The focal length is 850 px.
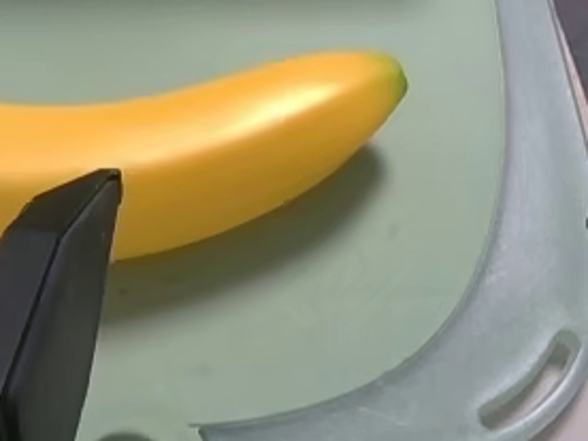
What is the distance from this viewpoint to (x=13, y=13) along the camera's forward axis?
228 millimetres

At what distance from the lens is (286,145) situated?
0.563 ft

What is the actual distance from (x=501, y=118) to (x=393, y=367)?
0.073 metres

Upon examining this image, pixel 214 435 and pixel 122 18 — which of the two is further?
pixel 122 18

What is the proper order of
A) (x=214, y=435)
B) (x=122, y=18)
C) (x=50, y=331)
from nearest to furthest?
(x=50, y=331)
(x=214, y=435)
(x=122, y=18)

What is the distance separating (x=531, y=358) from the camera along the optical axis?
0.585ft

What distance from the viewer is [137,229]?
0.546 ft

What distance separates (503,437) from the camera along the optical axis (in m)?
0.168

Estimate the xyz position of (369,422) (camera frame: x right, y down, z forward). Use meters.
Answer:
(0.015, 0.040, 0.171)

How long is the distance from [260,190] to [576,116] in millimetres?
90

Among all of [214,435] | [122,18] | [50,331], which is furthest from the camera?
[122,18]

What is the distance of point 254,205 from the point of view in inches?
6.88

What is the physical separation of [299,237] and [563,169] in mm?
67

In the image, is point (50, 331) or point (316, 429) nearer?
point (50, 331)

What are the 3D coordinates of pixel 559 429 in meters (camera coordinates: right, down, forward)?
(0.054, 0.042, 0.173)

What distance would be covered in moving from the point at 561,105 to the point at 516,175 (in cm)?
2.7

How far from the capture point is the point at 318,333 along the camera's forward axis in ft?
0.587

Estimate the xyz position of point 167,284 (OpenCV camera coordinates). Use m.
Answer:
(-0.027, 0.014, 0.182)

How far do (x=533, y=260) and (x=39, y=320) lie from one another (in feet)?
0.420

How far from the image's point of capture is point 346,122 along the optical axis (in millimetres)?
177

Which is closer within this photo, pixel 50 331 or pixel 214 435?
pixel 50 331

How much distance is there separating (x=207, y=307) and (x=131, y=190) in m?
0.033

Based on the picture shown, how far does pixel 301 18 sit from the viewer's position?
9.11 inches
